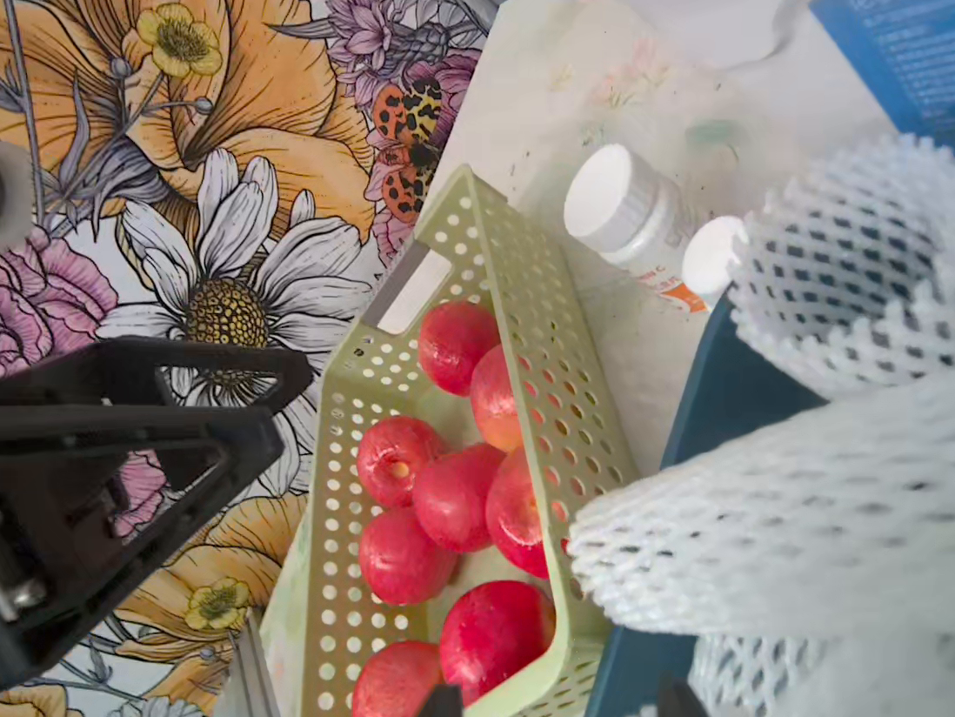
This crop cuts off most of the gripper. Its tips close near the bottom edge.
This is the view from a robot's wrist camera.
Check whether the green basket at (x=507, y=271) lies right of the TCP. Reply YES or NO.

NO

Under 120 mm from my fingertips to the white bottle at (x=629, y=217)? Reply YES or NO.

NO

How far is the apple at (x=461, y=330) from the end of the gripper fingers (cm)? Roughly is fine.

30 cm

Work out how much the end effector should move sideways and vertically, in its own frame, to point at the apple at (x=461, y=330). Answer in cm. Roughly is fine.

left by 7 cm; down by 6 cm

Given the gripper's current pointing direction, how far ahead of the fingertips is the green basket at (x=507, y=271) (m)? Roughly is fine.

0.25 m

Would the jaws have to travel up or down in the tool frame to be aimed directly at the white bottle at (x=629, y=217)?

up

